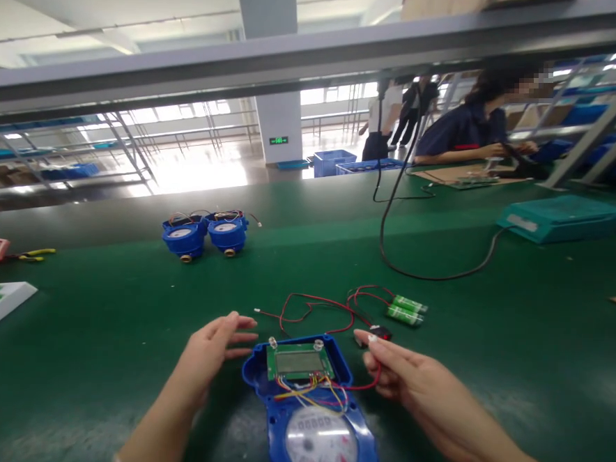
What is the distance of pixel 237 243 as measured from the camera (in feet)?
1.724

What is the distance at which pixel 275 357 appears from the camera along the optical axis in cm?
23.7

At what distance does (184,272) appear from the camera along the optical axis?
49.1cm

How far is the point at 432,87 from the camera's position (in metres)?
4.419

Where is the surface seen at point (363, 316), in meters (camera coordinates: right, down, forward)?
(0.088, 0.190, 0.391)

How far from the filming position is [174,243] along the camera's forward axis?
0.482 meters

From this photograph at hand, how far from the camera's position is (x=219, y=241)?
49.8 cm

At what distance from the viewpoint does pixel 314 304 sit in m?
0.412

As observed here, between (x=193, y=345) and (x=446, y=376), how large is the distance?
0.259 m

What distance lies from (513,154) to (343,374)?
1.195m

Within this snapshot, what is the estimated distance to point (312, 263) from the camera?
1.721 feet

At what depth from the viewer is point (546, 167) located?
981mm

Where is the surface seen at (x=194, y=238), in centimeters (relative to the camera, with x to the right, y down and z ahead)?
(-27.8, 2.5, 50.7)

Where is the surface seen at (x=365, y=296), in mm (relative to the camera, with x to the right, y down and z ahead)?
(99, 157, 422)
